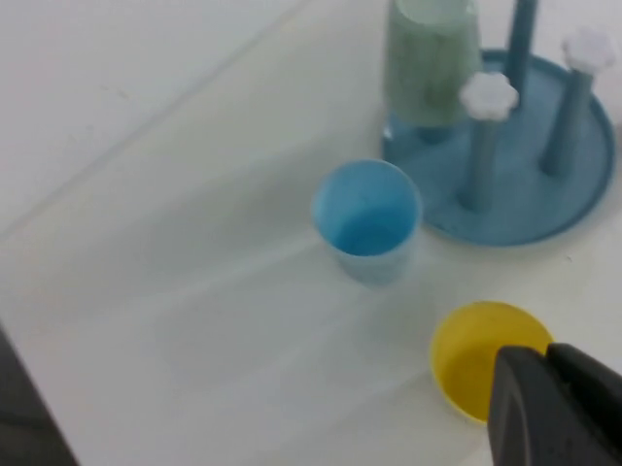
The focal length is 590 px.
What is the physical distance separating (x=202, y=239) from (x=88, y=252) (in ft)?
0.377

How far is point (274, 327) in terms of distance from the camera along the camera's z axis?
0.510 meters

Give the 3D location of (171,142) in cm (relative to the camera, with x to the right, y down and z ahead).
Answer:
(-14.1, -10.3, 61.2)

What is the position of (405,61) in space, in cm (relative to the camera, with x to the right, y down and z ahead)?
(7.5, -13.7, 45.1)

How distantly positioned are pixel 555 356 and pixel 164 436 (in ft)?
1.440

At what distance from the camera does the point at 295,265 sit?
0.530 metres

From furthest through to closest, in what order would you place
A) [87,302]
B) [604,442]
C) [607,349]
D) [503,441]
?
[87,302]
[607,349]
[503,441]
[604,442]

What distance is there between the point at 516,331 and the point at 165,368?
29.1 cm

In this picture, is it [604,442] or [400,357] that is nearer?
[604,442]

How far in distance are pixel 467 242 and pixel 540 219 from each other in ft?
0.209

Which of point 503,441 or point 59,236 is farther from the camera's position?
point 59,236

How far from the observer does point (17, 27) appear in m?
0.551

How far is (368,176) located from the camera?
0.467 metres

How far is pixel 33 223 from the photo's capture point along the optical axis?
23.62 inches

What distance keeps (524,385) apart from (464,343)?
35.7cm

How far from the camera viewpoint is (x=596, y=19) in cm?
57.6

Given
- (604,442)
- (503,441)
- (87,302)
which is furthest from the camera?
(87,302)

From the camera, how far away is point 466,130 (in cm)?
55.6

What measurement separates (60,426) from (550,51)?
22.29 inches

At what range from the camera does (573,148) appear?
0.486 m

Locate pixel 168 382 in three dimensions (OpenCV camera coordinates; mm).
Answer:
(-119, 122, 506)

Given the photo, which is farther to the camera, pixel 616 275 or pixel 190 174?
pixel 190 174

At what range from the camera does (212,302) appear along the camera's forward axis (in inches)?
20.87
